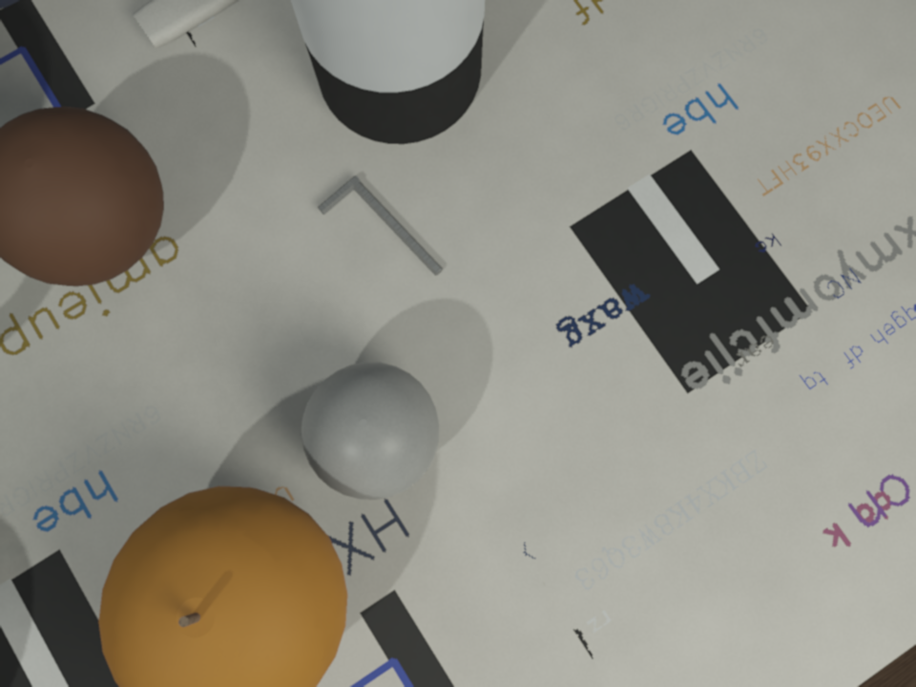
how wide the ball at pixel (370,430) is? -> approximately 41 mm
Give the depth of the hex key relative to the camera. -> approximately 313 mm
